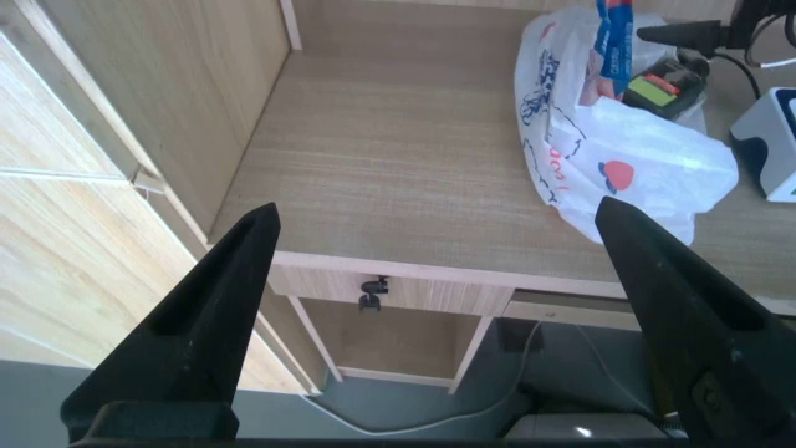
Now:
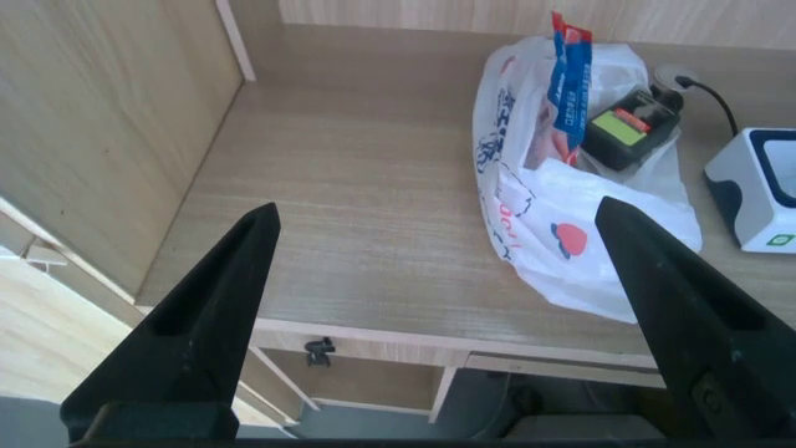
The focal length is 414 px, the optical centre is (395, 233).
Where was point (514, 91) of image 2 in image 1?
[557, 51]
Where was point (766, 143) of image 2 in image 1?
[791, 101]
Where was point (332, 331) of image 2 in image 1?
[389, 269]
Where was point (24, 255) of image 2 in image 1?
[132, 181]
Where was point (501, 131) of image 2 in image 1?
[547, 86]
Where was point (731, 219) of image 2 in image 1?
[757, 173]
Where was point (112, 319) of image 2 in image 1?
[187, 254]
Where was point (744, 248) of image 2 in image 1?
[769, 198]
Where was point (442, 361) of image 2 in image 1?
[482, 307]
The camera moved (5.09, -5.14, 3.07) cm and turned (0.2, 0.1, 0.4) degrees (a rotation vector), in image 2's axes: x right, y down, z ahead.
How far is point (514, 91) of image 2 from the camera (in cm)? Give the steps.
Match in image 1: (557, 51)
Lens distortion: small
Corrected for the turn = (557, 51) rotated by (-0.2, -0.1, -0.4) degrees = (555, 52)
Parallax in x = 555 - 514 = 41 px
Pixels from centre = 555 - 395 = 160 px
Depth = (focal length * move right - pixels from centre * move ahead) / parallax = (414 * 5.09 - 160 * 3.07) / 41 = (2107.26 - 491.2) / 41 = 1616.06 / 41 = 39.4 cm
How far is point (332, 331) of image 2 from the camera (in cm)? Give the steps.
Match in image 1: (389, 269)
Lens distortion: small
Corrected for the turn = (389, 269) rotated by (-0.2, -0.1, -0.4) degrees = (389, 271)
Parallax in y = 271 - 331 = -60 px
Pixels from centre = 271 - 233 = 38 px
Depth = (focal length * move down - pixels from centre * move ahead) / parallax = (414 * (-5.14) - 38 * 3.07) / (-60) = (-2127.96 - 116.66) / (-60) = -2244.62 / (-60) = 37.4 cm
